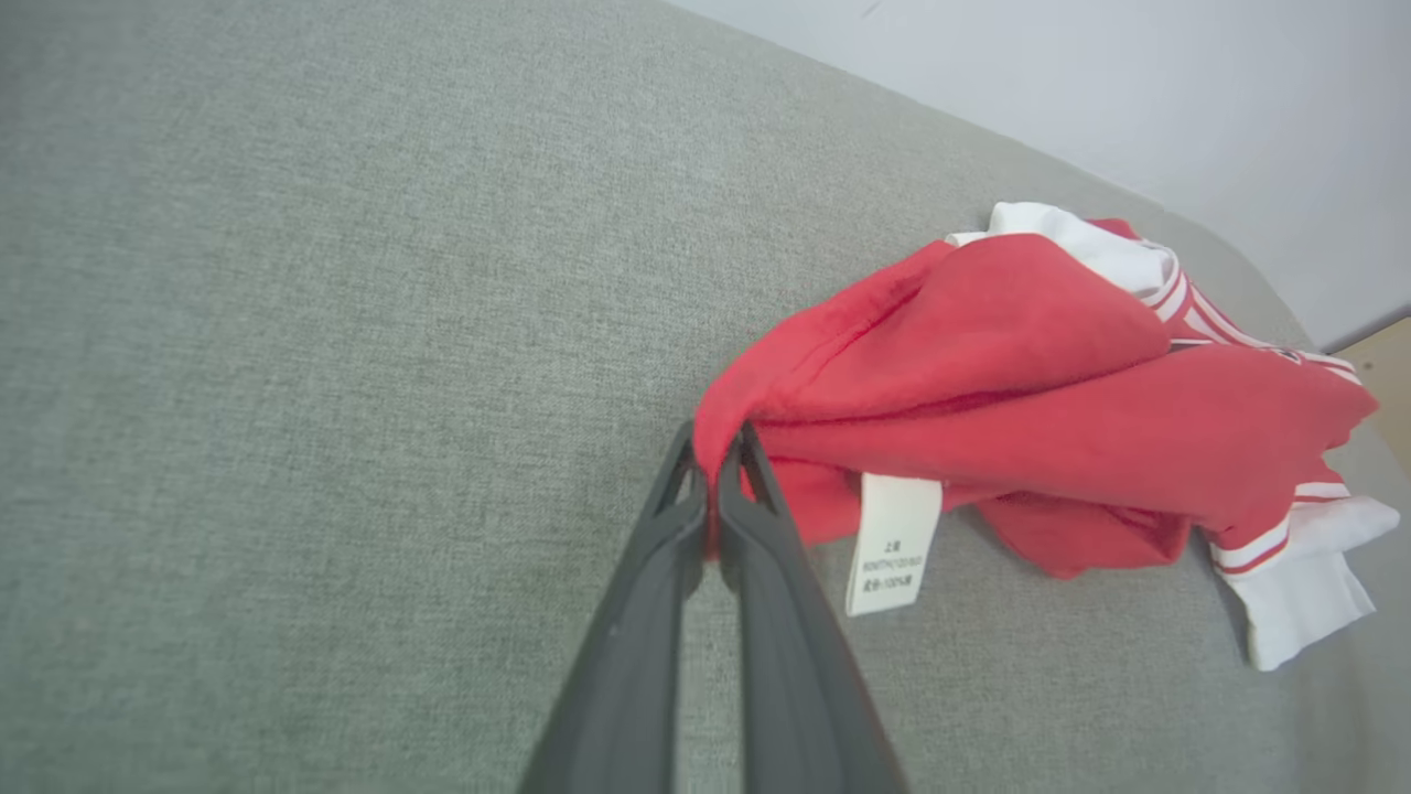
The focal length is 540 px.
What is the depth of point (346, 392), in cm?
14.0
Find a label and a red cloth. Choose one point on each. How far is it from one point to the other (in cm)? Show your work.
Label: pixel (892, 539), depth ≈ 13.3 cm
Red cloth: pixel (1047, 374), depth ≈ 15.7 cm
Gap in the image plane ≈ 7.0 cm
Depth gap = 15.7 - 13.3 = 2.4 cm
Total distance = √(gap in the image plane² + depth gap²) = √(7.0² + 2.4²) = 7.4 cm
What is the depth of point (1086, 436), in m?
0.154
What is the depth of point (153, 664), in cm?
10.8
